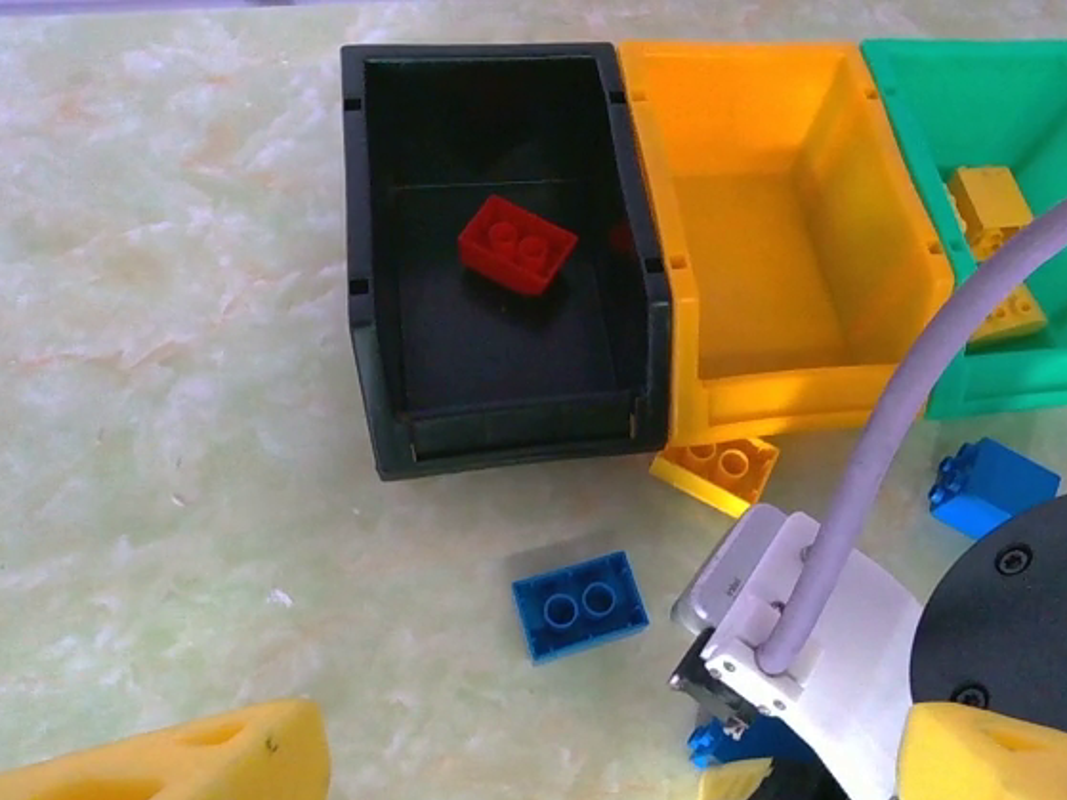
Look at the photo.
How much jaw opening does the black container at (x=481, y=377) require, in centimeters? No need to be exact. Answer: About 12 cm, judging by the image.
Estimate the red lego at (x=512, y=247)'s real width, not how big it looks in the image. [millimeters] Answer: Around 48 mm across.
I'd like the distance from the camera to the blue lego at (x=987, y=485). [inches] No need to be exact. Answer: It's 13 in away.
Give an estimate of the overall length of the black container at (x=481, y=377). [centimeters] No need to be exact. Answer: Around 18 cm, longest side.
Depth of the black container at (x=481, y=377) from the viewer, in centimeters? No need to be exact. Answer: I'd say 35 cm.
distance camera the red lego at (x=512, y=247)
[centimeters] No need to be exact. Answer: 36 cm or so.
